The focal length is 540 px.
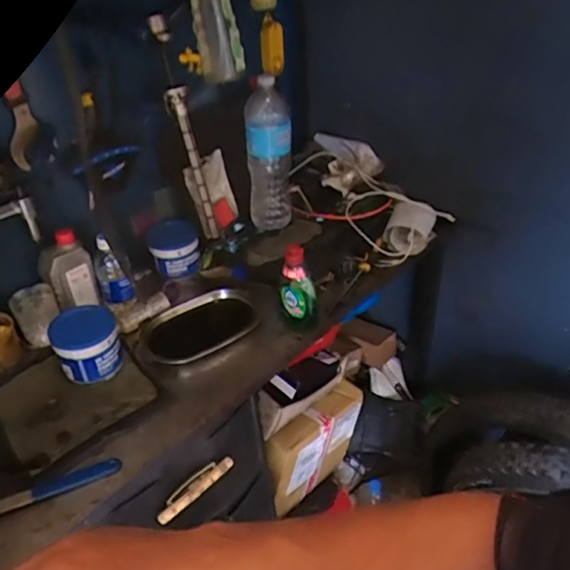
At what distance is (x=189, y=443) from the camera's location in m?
0.777

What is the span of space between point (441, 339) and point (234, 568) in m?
1.138

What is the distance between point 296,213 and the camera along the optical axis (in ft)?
3.788

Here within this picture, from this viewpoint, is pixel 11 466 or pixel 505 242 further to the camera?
pixel 505 242

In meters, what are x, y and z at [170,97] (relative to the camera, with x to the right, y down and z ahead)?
(-0.204, -0.336, 0.961)

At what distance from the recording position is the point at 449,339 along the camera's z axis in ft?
4.485

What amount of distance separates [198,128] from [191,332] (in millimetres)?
467

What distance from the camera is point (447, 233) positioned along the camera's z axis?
121.5cm

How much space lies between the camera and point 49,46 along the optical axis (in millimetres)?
818

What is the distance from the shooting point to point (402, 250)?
3.604 feet

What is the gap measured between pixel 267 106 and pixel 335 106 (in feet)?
0.868

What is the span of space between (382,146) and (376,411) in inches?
25.97

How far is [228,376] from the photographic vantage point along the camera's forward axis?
875 mm

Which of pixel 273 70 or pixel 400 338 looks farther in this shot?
pixel 400 338

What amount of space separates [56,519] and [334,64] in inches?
38.15

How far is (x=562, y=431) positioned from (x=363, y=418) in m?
0.488

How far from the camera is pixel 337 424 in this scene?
126.1 centimetres

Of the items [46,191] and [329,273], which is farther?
[329,273]

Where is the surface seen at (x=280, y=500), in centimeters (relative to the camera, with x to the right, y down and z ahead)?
(-1.1, 49.0, 122.3)

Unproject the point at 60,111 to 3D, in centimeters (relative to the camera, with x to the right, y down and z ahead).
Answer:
(-36.2, -28.0, 86.7)

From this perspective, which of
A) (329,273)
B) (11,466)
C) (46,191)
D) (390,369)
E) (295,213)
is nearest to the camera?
(11,466)

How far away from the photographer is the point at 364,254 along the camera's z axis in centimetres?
109.1

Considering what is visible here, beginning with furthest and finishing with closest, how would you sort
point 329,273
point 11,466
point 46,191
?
1. point 329,273
2. point 46,191
3. point 11,466
